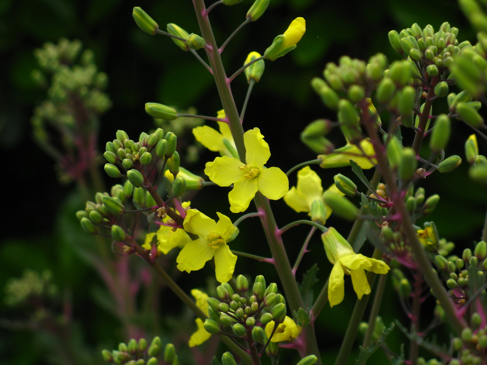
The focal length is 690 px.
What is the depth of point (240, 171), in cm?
20.6
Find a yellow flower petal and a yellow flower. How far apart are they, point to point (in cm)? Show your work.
Yellow flower petal: at (336, 285), depth ≈ 19.4 cm
Yellow flower: at (248, 174), depth ≈ 20.4 cm
Gap in the image plane ≈ 4.0 cm
Depth gap = 20.4 - 19.4 = 1.0 cm
Total distance = √(gap in the image plane² + depth gap²) = √(4.0² + 1.0²) = 4.1 cm
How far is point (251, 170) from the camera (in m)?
0.203
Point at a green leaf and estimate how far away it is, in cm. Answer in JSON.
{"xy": [309, 286], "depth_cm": 21.5}
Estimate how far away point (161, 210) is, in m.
0.194
